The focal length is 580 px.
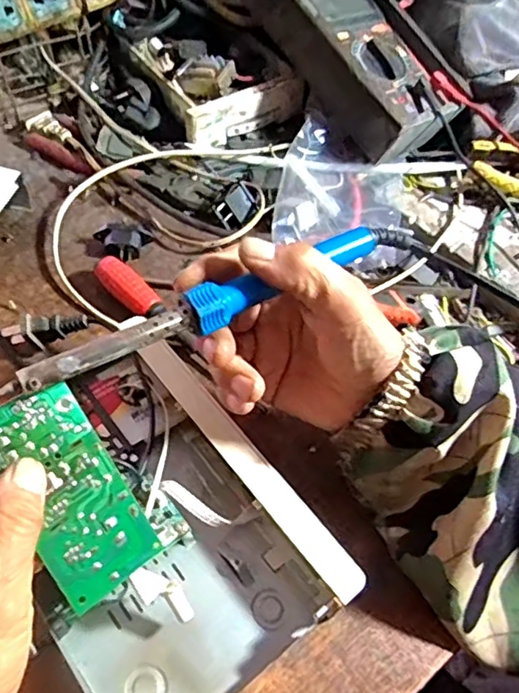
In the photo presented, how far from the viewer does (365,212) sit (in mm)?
491

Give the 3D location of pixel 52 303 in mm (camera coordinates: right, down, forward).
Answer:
(-156, -32, 440)

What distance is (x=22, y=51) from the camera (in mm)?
547

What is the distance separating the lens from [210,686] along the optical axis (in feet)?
0.984

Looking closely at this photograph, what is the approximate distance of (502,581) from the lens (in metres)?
0.322

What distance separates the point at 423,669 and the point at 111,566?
0.182 metres

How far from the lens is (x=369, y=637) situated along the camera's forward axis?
0.323m

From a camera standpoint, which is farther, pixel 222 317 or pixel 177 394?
pixel 177 394

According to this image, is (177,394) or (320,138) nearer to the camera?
(177,394)

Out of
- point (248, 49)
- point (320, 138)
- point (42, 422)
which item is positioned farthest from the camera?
point (248, 49)

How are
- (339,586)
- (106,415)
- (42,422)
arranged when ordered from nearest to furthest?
(42,422) < (339,586) < (106,415)

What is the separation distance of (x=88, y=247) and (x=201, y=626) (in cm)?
30.2

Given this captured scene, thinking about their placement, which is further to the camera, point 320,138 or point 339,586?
point 320,138

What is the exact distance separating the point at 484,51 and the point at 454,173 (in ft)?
0.362

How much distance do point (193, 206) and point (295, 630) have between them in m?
0.344

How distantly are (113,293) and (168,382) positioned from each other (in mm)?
106

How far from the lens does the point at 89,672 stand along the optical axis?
0.977 feet

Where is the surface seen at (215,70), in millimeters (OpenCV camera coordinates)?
(-41, -251, 543)

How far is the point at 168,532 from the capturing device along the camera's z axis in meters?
0.337

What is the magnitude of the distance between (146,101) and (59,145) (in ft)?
0.310

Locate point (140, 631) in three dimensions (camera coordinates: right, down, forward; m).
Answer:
(-0.065, 0.156, 0.312)

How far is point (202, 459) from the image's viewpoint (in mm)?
375

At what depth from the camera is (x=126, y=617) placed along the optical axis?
31.5 centimetres
